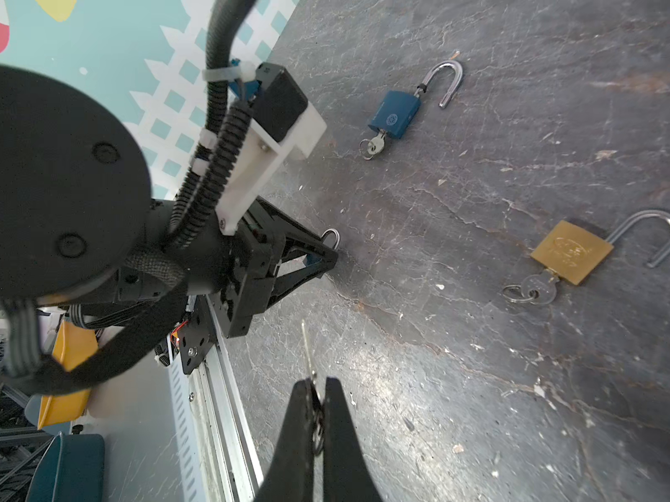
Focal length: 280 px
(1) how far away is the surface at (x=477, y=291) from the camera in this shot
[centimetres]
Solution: 18.6
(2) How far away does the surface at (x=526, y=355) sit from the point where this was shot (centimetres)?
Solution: 16.3
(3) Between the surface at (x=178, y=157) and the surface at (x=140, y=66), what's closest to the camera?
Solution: surface at (x=140, y=66)
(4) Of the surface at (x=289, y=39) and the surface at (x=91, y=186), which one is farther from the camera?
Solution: surface at (x=289, y=39)
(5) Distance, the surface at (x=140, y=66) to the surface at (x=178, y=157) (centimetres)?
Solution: 16.4
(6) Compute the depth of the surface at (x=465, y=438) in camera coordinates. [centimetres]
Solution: 17.0
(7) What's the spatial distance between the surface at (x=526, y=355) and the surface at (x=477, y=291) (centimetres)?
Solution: 4.0
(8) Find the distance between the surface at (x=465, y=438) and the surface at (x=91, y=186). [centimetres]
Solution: 21.0
